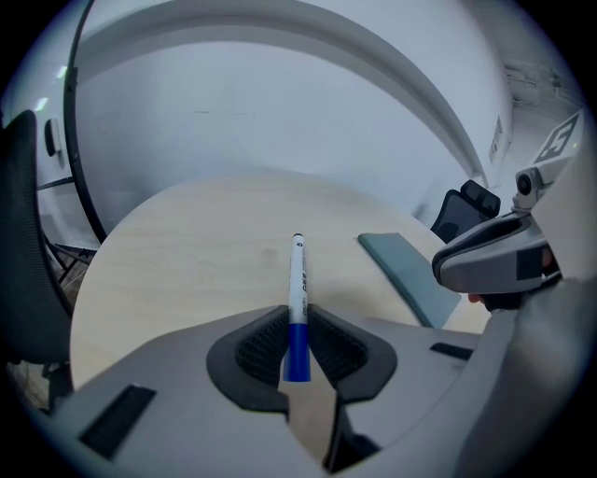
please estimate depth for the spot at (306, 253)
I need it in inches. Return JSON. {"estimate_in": 8.5}
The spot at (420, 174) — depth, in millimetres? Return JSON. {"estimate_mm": 849}
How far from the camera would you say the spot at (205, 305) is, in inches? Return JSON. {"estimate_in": 4.8}
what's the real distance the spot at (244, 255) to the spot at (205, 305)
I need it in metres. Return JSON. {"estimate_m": 0.083}
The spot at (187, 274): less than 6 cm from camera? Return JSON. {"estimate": false}
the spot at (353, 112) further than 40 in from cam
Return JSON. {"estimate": false}
